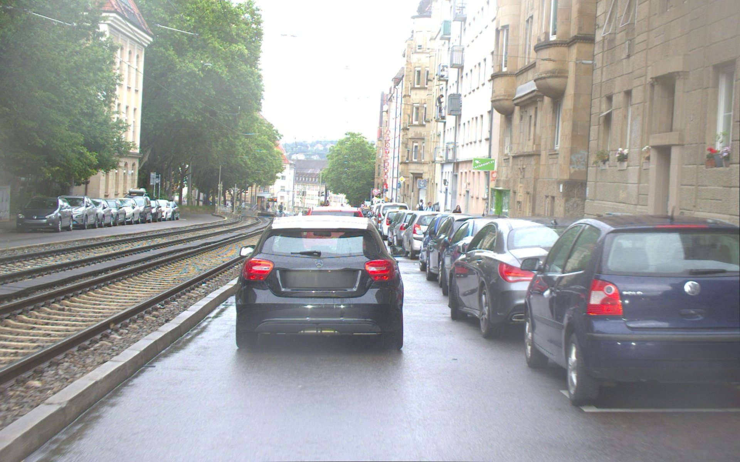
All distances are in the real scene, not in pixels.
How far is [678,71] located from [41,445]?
20.2 metres

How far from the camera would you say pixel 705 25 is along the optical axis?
24.9 meters

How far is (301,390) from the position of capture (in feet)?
35.9

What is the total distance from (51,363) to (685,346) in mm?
5712

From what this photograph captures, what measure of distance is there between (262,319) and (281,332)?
0.75 feet

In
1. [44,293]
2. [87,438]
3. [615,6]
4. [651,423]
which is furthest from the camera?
[615,6]

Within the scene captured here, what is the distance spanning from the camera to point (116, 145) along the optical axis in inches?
3072

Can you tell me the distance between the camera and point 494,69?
64.7m

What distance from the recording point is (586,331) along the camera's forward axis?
975 centimetres

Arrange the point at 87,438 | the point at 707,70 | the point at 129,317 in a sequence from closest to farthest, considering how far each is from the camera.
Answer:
the point at 87,438 → the point at 129,317 → the point at 707,70

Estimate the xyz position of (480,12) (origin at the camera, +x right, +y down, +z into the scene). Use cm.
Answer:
(640, -1201, 7474)

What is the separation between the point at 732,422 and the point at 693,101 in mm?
16429

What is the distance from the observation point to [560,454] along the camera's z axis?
8.32m

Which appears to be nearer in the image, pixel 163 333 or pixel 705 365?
pixel 705 365

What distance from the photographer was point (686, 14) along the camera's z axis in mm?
26687

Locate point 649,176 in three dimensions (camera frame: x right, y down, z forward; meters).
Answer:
(6.19, -1.08, 29.01)

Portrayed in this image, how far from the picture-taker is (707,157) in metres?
24.3

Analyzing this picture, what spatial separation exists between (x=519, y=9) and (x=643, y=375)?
142 ft

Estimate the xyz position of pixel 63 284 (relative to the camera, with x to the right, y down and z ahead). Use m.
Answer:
(-4.98, 0.95, 21.66)

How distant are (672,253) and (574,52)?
30378 millimetres

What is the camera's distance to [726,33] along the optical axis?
23.7 m

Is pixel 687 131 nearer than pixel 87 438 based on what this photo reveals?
No

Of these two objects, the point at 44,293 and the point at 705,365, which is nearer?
the point at 705,365
